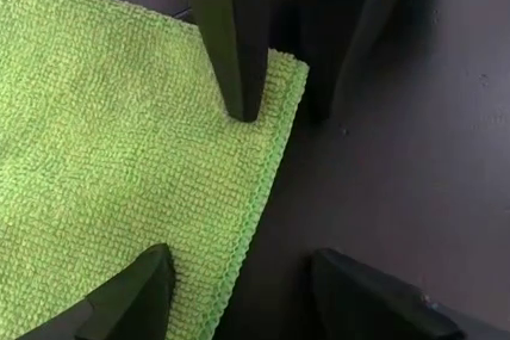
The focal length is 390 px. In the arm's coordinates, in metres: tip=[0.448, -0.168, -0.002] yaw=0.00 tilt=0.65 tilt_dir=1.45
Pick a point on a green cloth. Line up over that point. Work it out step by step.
Green cloth: pixel (37, 149)
Spot straight below the gripper: (238, 274)
Gap right in the picture ≈ -0.063 m
Gap up in the picture ≈ 0.039 m
Picture right, in the arm's axes = (cos(yaw), sin(yaw)) = (cos(0.00), sin(0.00)) = (1.000, 0.000)
Picture up, in the arm's axes = (-sin(yaw), cos(yaw)) = (0.000, 1.000)
Move = gap right × picture right + gap up × picture up = -0.063 × (1.000, 0.000) + 0.039 × (0.000, 1.000) = (-0.063, 0.039) m
Goal = tip + move = (0.448, -0.168) + (-0.063, 0.039) = (0.385, -0.129) m
Length of the move = √((-0.063)² + 0.039²) = 0.074 m
Already lined up (within 0.02 m)? 0.074 ≥ 0.02, so no
